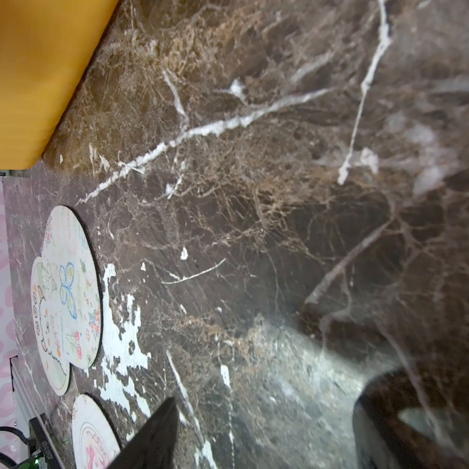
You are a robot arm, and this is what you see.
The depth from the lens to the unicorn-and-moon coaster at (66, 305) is 30.3 cm.
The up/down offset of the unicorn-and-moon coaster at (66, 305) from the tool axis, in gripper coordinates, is 11.6 cm down.
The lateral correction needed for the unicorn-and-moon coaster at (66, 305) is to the left.
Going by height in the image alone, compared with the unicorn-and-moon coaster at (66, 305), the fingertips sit lower.
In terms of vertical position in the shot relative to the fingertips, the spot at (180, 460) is further down.
